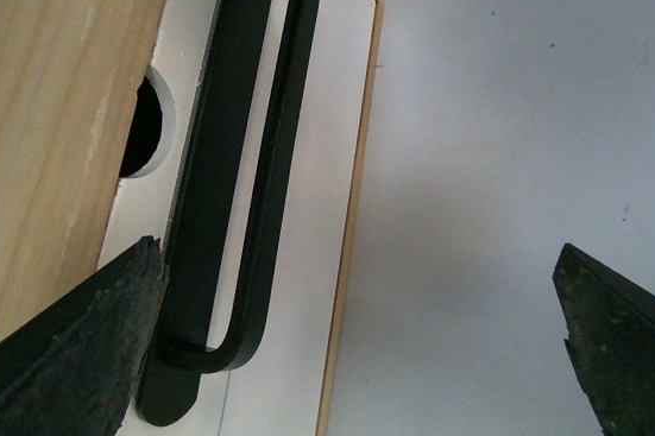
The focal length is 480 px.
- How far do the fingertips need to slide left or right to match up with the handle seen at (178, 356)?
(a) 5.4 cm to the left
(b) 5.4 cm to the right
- (a) 5.4 cm to the left
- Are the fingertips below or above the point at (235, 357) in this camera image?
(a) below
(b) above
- (b) above
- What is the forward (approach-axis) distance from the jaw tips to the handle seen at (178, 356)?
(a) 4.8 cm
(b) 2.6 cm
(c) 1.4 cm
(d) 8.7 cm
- (b) 2.6 cm
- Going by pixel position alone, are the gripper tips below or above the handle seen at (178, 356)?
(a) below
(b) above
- (b) above
